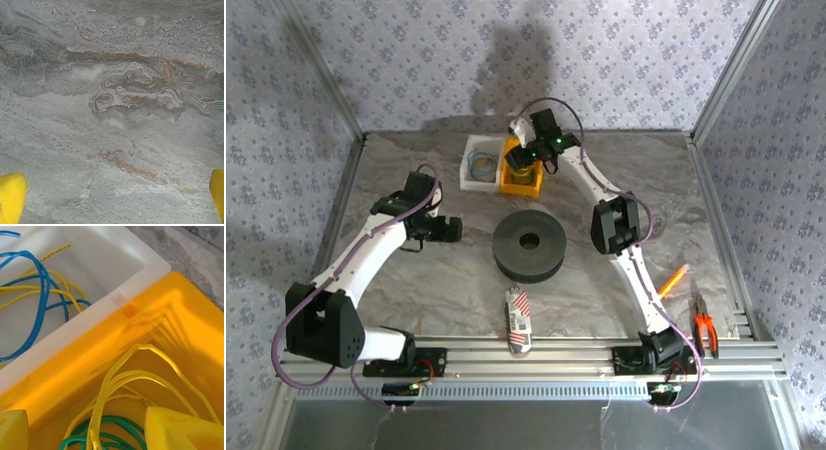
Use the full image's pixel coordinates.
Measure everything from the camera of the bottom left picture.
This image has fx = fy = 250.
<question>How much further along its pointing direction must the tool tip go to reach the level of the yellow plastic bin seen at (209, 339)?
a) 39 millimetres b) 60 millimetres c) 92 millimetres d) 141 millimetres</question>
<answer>a</answer>
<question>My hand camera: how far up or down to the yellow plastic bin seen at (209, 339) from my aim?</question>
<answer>Up: 14 millimetres</answer>
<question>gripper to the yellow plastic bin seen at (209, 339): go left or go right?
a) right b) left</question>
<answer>a</answer>
